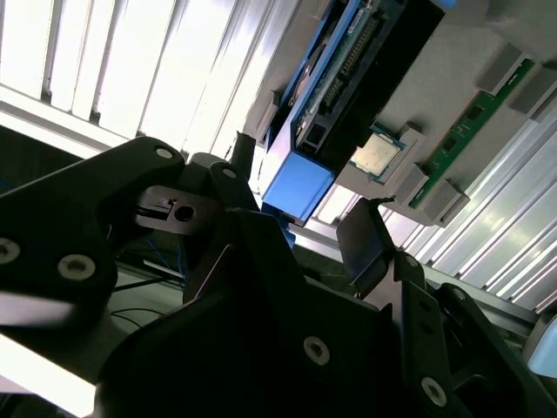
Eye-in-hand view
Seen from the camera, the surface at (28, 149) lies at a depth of 1172 millimeters.
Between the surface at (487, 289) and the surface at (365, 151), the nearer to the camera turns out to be the surface at (365, 151).
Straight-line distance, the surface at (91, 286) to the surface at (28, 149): 1401 millimeters.
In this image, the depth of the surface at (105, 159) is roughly 88 millimeters.
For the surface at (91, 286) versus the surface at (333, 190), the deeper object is the surface at (333, 190).
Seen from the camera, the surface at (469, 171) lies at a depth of 305 millimeters.
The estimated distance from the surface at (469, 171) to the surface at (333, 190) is 121 millimeters.
